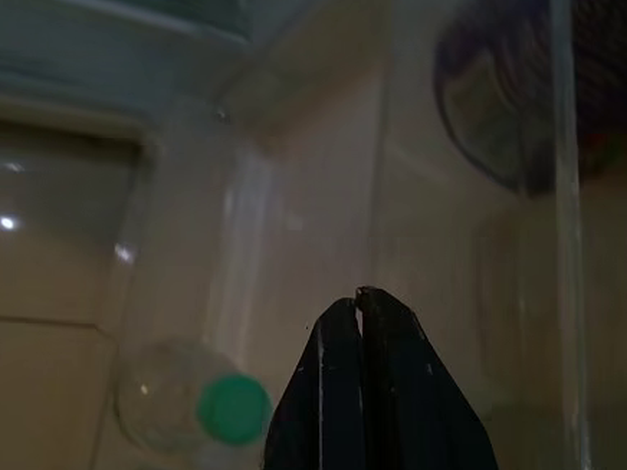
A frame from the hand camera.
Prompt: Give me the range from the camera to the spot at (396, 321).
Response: Estimated at 90 millimetres.

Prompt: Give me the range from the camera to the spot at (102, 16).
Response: Estimated at 509 millimetres.

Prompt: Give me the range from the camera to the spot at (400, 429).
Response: Estimated at 72 millimetres.

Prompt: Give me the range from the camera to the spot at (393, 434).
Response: Estimated at 72 millimetres.

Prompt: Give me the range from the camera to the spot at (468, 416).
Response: Estimated at 77 millimetres.

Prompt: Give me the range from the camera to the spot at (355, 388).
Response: Estimated at 80 millimetres.

